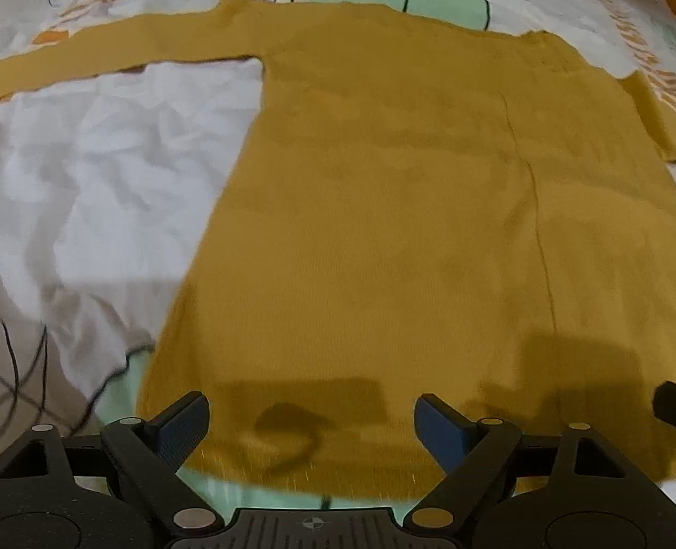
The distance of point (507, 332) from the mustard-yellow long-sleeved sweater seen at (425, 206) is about 0.085 m.
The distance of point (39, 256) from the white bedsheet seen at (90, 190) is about 0.060 m.
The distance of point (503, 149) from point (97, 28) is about 0.419 m.
